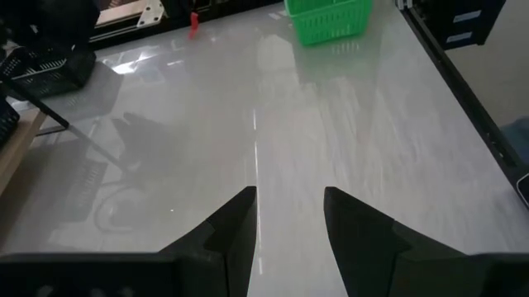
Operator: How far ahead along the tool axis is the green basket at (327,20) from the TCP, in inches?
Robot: 11.2
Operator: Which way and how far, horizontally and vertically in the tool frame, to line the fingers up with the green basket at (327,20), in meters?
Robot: right: 0.068, then up: 0.097
